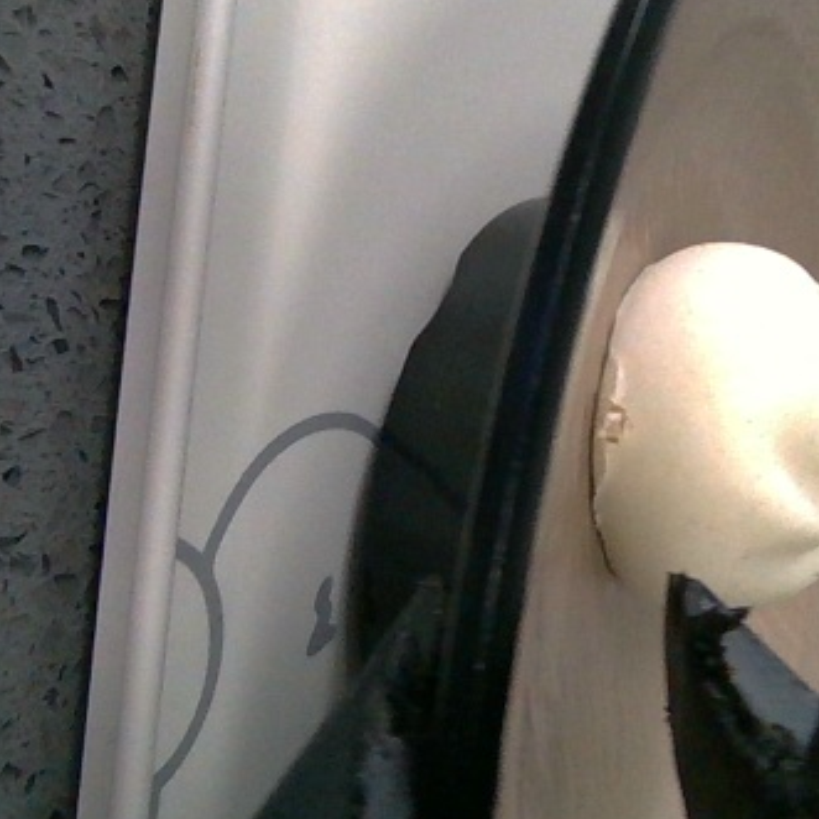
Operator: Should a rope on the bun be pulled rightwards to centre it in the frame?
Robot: No.
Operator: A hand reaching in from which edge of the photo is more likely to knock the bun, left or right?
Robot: Right.
